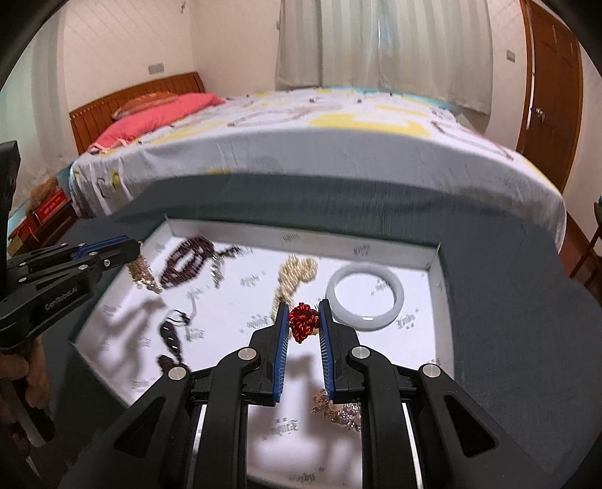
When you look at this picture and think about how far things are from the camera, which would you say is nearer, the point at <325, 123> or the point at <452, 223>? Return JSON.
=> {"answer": "point at <452, 223>"}
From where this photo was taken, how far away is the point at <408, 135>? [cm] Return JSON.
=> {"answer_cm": 34.0}
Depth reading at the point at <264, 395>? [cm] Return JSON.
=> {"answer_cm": 6.0}
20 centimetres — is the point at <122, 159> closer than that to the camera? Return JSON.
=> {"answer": false}
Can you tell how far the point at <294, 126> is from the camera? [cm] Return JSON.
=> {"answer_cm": 41.3}
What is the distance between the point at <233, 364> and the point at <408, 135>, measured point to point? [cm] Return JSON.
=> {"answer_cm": 41.9}
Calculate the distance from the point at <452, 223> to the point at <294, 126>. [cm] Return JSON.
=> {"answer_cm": 33.9}
